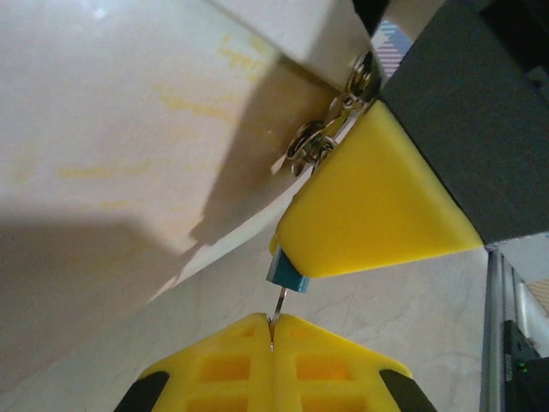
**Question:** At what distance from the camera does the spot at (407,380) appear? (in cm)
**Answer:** 6.0 cm or so.

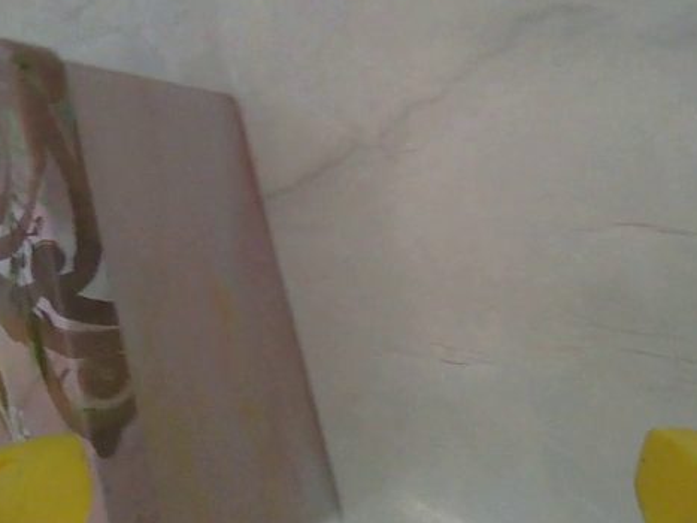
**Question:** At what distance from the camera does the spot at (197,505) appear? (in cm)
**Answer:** 16.6 cm or so.

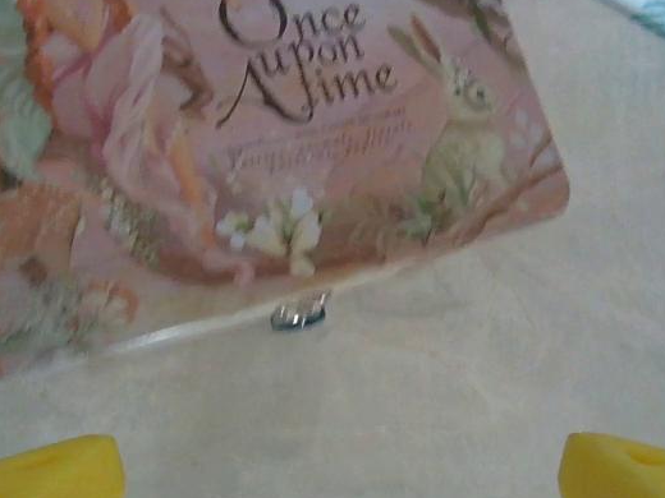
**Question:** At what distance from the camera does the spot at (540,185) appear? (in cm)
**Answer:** 20.6 cm or so.

